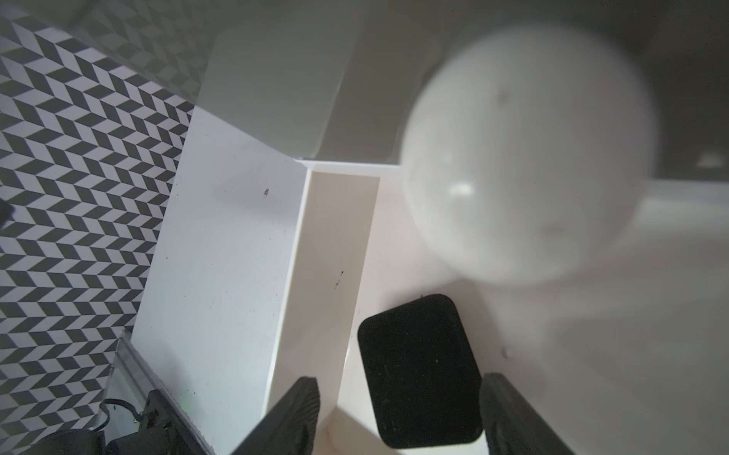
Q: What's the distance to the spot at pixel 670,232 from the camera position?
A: about 8.7 centimeters
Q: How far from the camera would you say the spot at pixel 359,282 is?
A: about 16.2 centimeters
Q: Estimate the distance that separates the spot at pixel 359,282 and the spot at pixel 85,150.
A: about 58.8 centimeters
